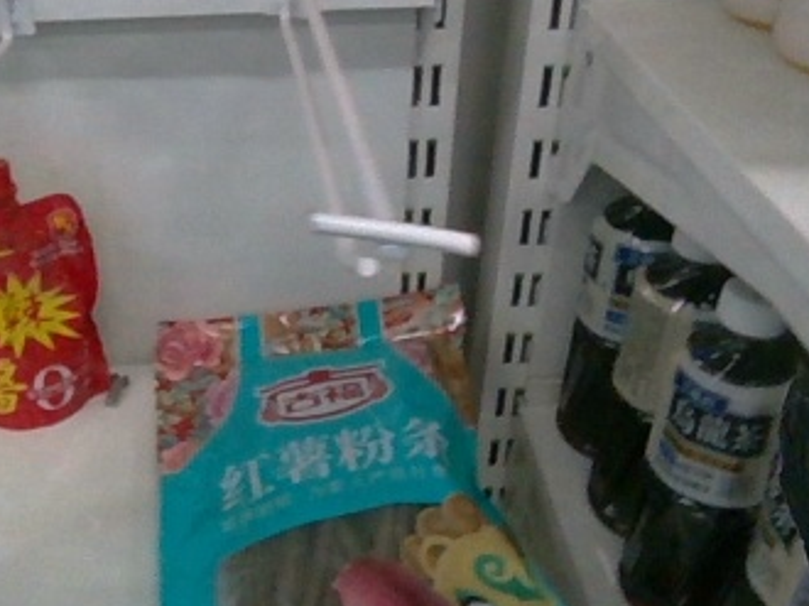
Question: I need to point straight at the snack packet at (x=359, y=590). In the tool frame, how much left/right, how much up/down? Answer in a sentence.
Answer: Move the gripper 28mm right and 298mm down.

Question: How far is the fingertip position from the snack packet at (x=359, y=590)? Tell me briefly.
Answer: About 371mm straight-line.

